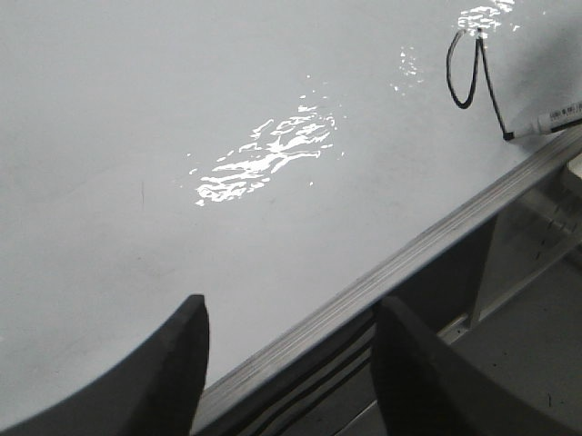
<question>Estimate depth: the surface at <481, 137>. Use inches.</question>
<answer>12.9 in</answer>
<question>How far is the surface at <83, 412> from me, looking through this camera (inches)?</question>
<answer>2.6 in</answer>
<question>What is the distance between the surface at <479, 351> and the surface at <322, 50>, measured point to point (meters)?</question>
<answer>0.992 m</answer>
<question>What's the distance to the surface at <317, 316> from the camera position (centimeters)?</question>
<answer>30.3 cm</answer>
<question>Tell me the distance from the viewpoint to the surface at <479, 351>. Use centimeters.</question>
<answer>106.5 cm</answer>
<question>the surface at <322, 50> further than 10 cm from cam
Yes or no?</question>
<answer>yes</answer>
